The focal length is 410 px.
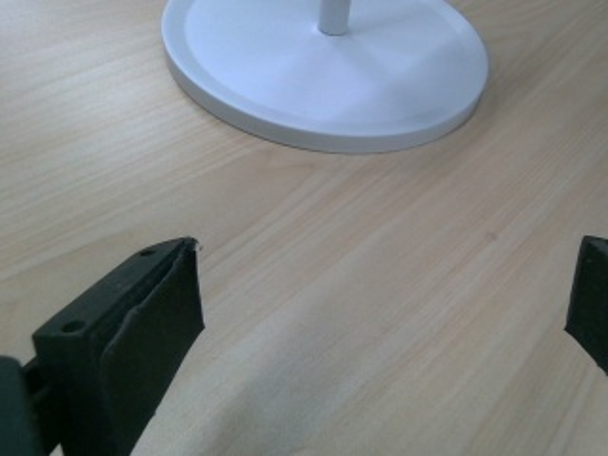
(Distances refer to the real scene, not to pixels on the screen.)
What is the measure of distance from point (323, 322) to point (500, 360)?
0.237 feet

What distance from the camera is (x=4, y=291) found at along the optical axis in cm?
16.5

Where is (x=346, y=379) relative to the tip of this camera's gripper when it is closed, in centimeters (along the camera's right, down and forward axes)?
(-0.4, 4.8, 3.9)

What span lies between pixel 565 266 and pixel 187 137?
0.198 meters

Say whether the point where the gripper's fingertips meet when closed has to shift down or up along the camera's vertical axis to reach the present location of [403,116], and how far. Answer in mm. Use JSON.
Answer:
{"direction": "up", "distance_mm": 69}

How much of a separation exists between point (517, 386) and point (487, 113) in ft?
0.558

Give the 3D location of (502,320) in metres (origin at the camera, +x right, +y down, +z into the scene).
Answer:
(0.085, 0.039, 0.168)

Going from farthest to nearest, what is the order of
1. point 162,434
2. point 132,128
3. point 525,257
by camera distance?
1. point 132,128
2. point 525,257
3. point 162,434

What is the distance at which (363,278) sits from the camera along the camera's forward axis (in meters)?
0.176

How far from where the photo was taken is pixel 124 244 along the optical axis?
0.180 m

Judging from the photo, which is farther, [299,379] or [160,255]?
[299,379]

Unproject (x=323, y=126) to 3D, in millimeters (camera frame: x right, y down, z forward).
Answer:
(11, -53, 214)

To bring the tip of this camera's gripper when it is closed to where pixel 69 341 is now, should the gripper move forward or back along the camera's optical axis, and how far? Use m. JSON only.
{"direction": "back", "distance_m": 0.050}

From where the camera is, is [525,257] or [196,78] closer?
[525,257]

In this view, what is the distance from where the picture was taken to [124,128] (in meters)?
0.219

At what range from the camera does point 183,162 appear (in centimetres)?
20.8

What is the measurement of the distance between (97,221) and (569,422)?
0.206 metres

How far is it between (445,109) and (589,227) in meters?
0.100

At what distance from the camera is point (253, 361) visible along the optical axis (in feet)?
0.504

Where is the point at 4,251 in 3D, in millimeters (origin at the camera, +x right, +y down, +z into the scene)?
(-118, 9, 174)

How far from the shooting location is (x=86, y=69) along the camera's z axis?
0.799 ft

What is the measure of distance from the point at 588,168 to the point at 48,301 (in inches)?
10.93

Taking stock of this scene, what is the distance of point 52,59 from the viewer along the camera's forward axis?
246 mm

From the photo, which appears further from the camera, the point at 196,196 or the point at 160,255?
the point at 196,196

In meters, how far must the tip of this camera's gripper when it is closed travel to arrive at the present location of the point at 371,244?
0.076

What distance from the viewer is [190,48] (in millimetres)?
245

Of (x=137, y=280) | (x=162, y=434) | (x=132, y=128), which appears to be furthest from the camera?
(x=132, y=128)
